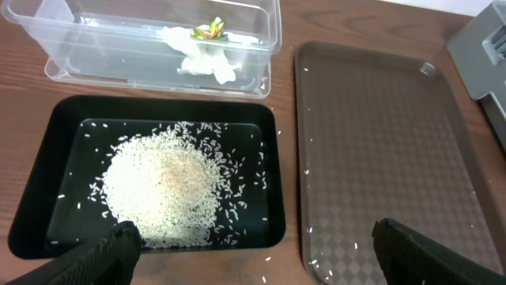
Question: Which direction, left or right, aligns the end effector with the black tray at 50,221? Tell me briefly.
Answer: Left, judging by the image.

Question: Tell me how far into the scene the black tray at 50,221 sits, measured from the camera. Report lengths in inches. Answer in a sentence.
Answer: That's 11.1 in.

